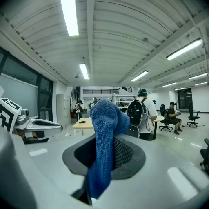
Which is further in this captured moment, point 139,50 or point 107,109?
point 139,50

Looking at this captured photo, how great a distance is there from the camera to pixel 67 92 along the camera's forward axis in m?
3.984

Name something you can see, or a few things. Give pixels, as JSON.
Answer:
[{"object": "blue cloth", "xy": [105, 141]}]

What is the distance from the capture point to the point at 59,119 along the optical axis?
262.1 centimetres

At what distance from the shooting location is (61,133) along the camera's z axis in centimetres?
220.7

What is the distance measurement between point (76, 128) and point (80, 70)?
8.091ft

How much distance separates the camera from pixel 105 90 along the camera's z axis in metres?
4.671

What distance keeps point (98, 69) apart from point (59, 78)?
85.16 inches

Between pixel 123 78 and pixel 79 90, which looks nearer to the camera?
pixel 123 78

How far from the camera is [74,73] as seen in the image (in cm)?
268.3

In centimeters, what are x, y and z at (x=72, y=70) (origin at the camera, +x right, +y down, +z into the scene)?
(-146.5, -155.5, 241.9)

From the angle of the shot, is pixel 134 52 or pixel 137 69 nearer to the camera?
pixel 134 52

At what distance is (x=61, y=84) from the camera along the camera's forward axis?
3.159 meters

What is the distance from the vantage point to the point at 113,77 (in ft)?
11.222

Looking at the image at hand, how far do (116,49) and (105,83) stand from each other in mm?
2518

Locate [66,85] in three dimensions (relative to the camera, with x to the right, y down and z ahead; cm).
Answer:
(-260.6, -130.0, 368.9)

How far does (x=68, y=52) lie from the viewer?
1.338 m

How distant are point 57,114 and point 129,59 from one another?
394.4 centimetres
